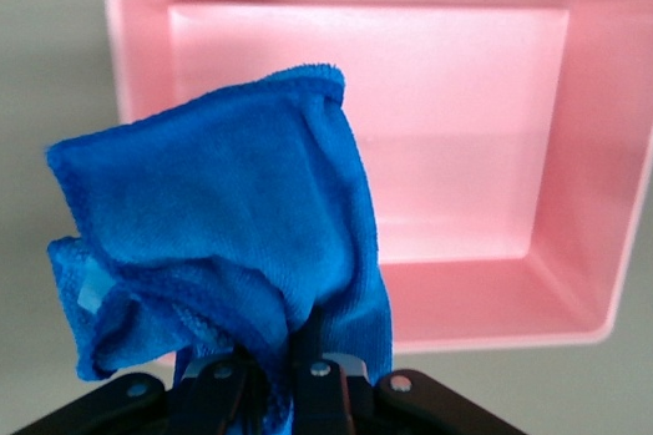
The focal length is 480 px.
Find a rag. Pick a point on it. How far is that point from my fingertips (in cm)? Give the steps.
Where the fingertips would meet: at (282, 332), depth ≈ 16.4 cm
Rag: at (224, 228), depth ≈ 13.4 cm
Forward = object depth - fingertip depth = 13.4 - 16.4 = -3.0 cm
Right of the fingertips ≈ -1.4 cm
Down from the fingertips ≈ -4.0 cm
Straight-line distance = √(forward² + right² + down²) = √((-3.0)² + (-1.4)² + (-4.0)²) = 5.2 cm
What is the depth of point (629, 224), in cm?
32.2
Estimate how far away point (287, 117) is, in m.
0.14
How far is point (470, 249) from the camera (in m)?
0.43
